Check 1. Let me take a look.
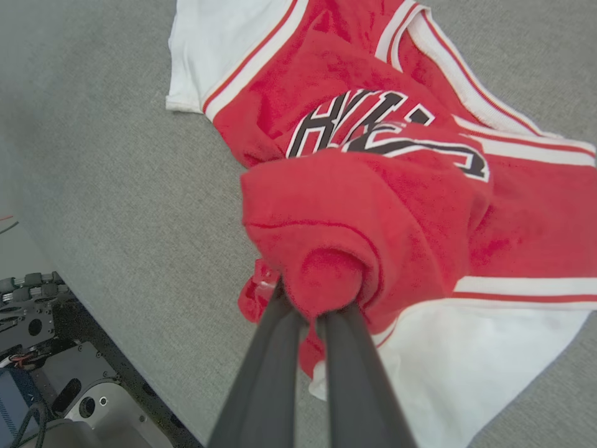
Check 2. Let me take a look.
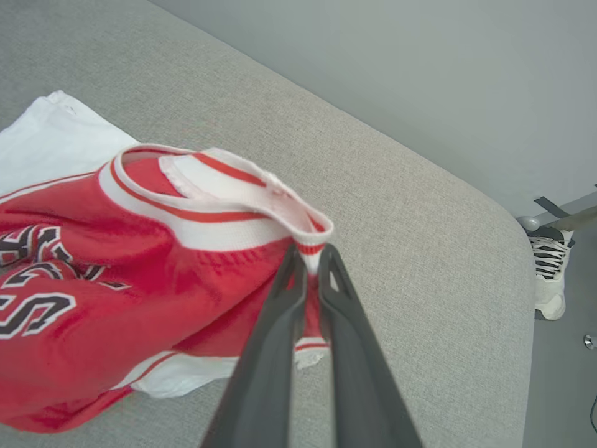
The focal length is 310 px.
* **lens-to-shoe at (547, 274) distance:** 26.3 in.
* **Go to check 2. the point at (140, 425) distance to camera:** 8.4 in.
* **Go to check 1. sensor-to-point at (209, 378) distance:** 7.4 in.
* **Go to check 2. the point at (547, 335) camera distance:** 31.6 in.
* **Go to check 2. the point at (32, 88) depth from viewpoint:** 10.5 in.
